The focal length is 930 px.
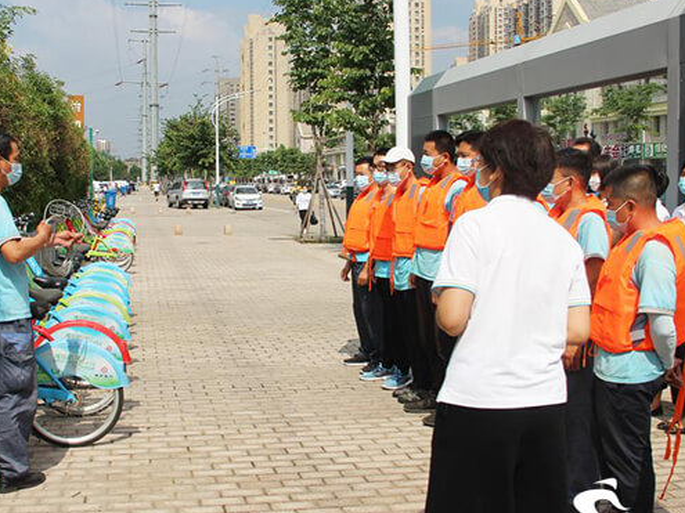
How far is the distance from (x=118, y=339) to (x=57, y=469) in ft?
2.99

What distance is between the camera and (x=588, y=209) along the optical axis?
4579mm

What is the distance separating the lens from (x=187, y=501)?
4.80 metres

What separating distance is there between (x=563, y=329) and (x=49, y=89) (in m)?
17.5

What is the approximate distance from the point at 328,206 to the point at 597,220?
67.9 ft

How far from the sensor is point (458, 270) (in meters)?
2.78

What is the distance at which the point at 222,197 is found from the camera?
55.9m

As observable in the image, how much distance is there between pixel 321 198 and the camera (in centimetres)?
2491

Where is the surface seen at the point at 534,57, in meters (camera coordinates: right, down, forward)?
(2.27, -2.36, 11.24)

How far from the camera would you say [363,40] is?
2012 cm

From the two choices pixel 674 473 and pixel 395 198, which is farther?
pixel 395 198

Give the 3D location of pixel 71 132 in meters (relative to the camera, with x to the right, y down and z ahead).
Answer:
(-6.22, -2.86, 20.99)

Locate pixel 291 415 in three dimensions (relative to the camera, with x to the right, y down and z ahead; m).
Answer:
(-0.37, 1.14, 6.64)

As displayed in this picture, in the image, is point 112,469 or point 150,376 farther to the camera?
point 150,376

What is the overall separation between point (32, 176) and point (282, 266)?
18.5 feet

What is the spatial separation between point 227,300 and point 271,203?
46166 millimetres

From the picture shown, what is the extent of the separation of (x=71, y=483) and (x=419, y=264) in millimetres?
2841

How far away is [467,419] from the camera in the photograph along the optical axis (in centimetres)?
282

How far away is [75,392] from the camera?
6031 millimetres

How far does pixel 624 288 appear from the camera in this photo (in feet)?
13.4

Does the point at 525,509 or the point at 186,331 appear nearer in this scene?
the point at 525,509

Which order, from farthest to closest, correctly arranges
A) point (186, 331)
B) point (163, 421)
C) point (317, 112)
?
point (317, 112), point (186, 331), point (163, 421)

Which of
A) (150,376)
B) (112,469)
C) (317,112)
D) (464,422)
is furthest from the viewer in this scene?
(317,112)
